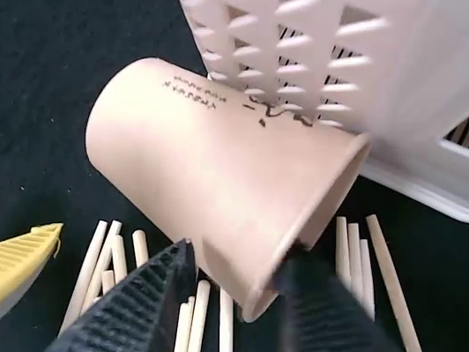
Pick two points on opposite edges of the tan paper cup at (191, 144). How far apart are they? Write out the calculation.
Actual span ≈ 10.5 cm
Edges: (108, 83), (318, 237)
Span in the image = √((318 - 108)² + (237 - 83)²) = 260 px
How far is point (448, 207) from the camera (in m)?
0.167
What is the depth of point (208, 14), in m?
0.123
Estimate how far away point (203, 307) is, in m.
0.176
